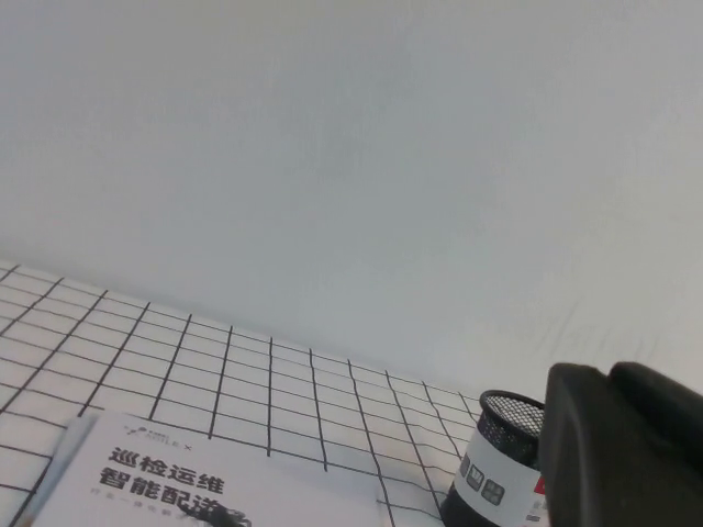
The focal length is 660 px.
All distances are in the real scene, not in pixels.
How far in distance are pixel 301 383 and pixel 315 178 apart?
23.1 cm

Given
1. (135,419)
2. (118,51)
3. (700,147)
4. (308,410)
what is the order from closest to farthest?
1. (135,419)
2. (308,410)
3. (118,51)
4. (700,147)

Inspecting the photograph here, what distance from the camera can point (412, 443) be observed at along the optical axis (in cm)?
64.1

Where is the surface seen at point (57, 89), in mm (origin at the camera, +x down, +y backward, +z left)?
(-194, -711, 304)

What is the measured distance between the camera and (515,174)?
0.760 metres

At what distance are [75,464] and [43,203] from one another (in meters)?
0.404

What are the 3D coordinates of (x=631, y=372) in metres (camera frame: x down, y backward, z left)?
(0.016, -0.108, -0.046)

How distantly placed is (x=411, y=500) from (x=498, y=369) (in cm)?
32.6

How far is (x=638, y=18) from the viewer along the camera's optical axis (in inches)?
28.27

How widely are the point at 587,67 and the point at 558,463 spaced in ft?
2.328

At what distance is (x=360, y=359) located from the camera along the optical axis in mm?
814

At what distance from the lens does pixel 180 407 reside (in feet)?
1.838

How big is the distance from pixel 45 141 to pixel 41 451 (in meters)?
0.401

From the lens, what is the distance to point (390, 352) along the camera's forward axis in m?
0.815

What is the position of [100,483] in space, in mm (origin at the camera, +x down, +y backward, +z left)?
(134, -424, 154)

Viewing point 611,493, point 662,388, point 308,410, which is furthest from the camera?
point 308,410

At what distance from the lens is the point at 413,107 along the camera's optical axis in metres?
0.733

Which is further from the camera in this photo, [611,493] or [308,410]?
[308,410]

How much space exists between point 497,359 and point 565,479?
0.740 meters

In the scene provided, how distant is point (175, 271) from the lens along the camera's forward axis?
0.775 meters

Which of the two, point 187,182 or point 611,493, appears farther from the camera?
point 187,182

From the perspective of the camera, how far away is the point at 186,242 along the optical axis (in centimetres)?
76.6
